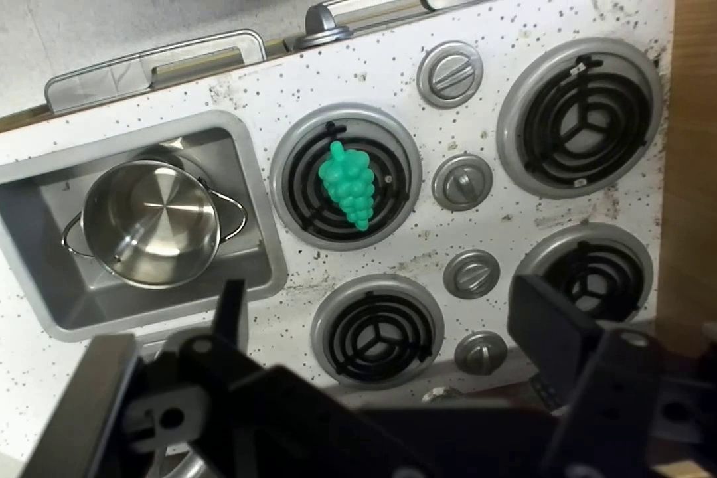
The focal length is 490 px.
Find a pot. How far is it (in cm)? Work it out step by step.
Pixel: (153, 225)
Endpoints: (91, 187), (212, 260)
Apparent size = √((212 − 91)² + (260 − 187)²) = 141 px
Physical size ≈ 12.9 cm
Depth = focal length × physical size / apparent size = 490 × 12.9 / 141 = 44.8 cm
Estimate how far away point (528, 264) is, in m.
0.471
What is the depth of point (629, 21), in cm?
39.5
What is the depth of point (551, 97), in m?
0.407
